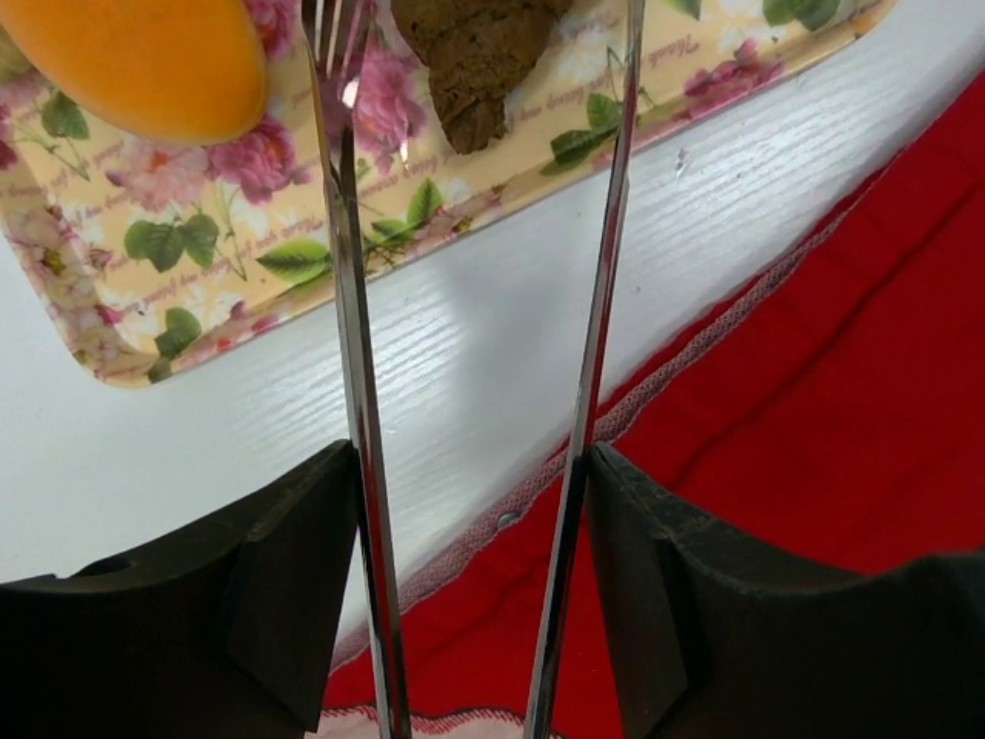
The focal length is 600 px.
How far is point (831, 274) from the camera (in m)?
0.181
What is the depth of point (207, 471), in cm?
23.4
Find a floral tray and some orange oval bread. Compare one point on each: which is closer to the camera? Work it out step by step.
Floral tray: pixel (162, 254), depth ~ 21.7 cm
Orange oval bread: pixel (170, 70), depth ~ 16.5 cm
Depths: 16.5 < 21.7
Answer: orange oval bread
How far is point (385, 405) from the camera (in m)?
0.221
